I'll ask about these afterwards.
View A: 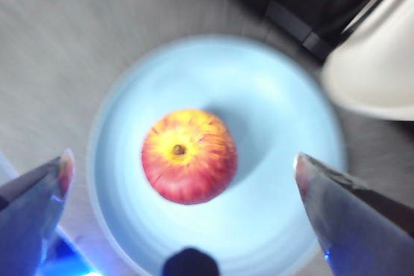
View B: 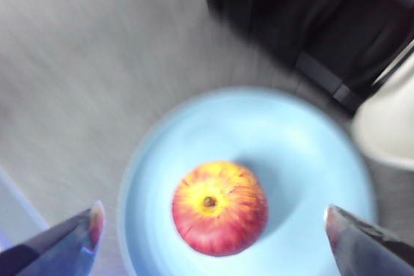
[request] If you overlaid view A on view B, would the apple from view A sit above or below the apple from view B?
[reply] above
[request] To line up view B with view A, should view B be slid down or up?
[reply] up
